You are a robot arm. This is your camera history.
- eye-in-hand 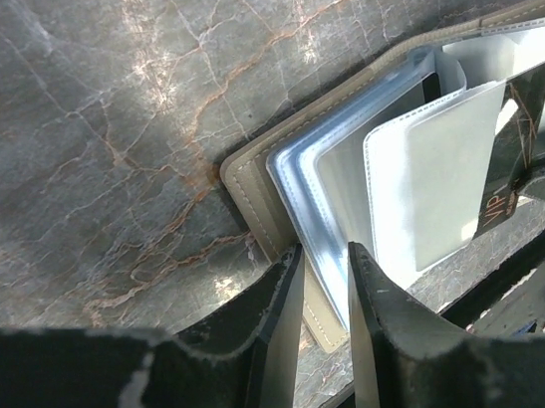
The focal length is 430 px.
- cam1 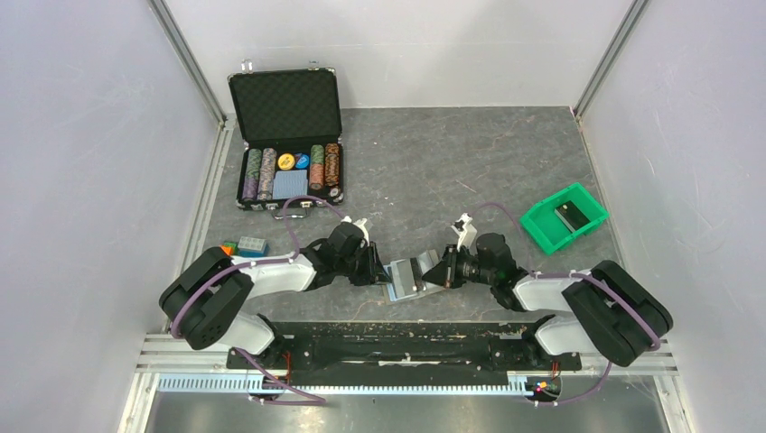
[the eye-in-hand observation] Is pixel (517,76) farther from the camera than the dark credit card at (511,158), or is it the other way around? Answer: the dark credit card at (511,158)
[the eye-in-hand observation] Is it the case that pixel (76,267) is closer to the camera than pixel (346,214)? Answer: yes
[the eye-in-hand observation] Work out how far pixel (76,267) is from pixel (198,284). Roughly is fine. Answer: roughly 4cm
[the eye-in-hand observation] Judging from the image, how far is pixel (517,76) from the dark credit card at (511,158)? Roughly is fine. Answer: roughly 4cm
